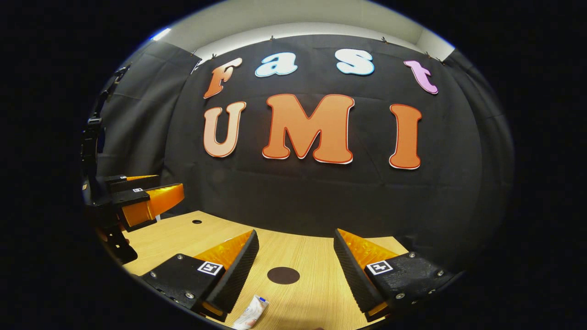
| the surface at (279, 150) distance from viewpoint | 58cm |
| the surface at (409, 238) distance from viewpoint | 47cm |
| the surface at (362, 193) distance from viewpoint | 52cm |
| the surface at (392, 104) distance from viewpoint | 44cm |
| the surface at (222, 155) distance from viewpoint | 67cm |
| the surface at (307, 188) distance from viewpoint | 57cm |
